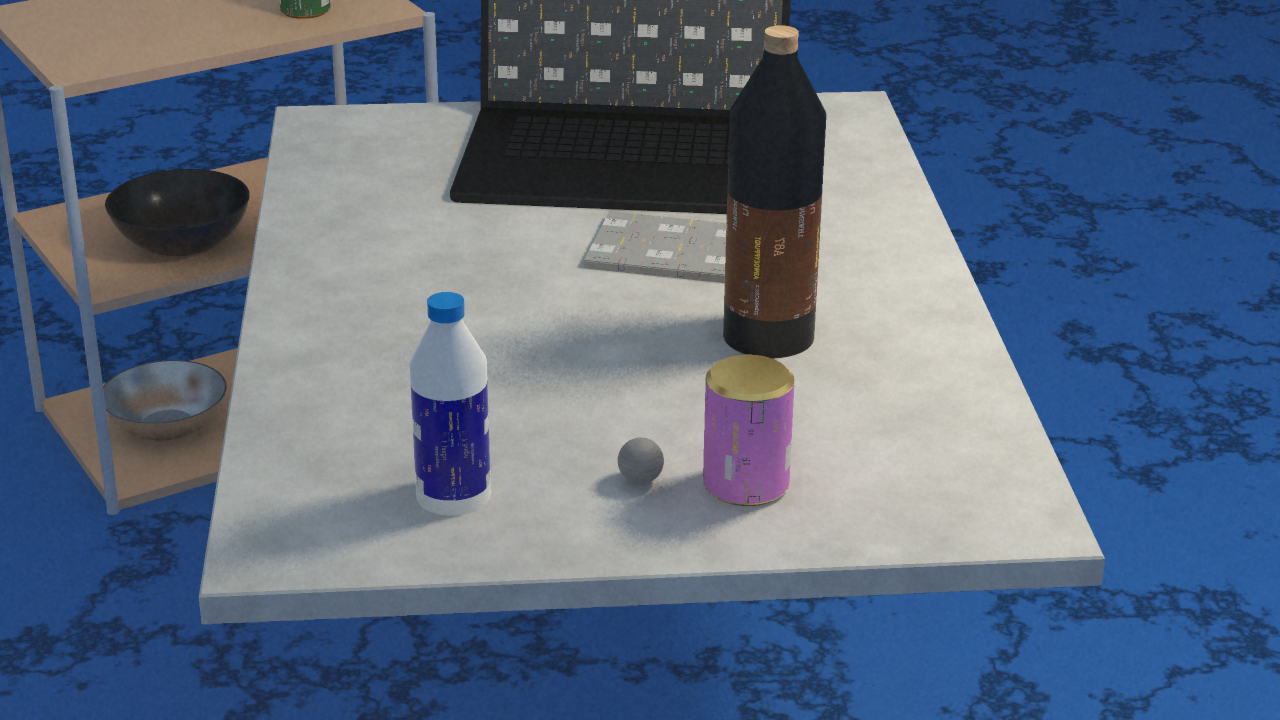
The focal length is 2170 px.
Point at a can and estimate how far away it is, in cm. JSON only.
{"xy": [748, 429], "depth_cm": 179.0}
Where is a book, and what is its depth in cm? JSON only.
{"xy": [660, 247], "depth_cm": 223.3}
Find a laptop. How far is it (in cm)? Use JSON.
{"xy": [611, 102], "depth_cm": 252.7}
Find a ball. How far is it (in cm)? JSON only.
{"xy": [640, 460], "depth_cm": 183.6}
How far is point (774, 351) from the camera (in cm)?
204.9
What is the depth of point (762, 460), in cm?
180.6
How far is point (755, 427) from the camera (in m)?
1.79
